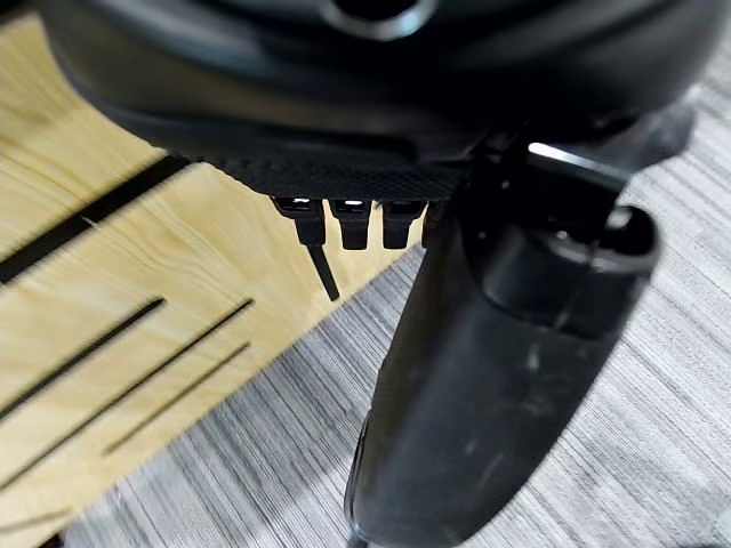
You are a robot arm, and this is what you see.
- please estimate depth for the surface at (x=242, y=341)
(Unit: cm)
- 41cm
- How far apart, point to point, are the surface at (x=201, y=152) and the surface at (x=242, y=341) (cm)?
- 38cm
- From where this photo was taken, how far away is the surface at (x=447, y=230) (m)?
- 0.06m
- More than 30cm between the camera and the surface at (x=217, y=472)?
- yes
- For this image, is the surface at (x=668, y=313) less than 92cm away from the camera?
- yes
